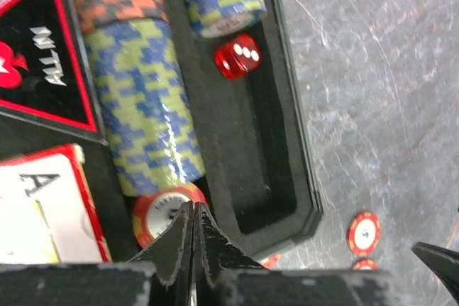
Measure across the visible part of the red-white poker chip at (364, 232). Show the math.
Physical size ≈ 4.0 cm
Opposite edges: (354, 253), (374, 214)
Apparent size = √((374 − 354)² + (253 − 214)²) = 44 px
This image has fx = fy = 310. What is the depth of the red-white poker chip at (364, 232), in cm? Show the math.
Depth = focal length × physical size ÷ apparent size = 310 × 4.0 ÷ 44 = 28.2 cm
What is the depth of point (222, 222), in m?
0.155
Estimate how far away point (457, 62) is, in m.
0.310
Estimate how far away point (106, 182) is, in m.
0.131
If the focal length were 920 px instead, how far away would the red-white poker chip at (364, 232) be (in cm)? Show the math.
Depth = focal length × physical size ÷ apparent size = 920 × 4.0 ÷ 44 = 83.6 cm
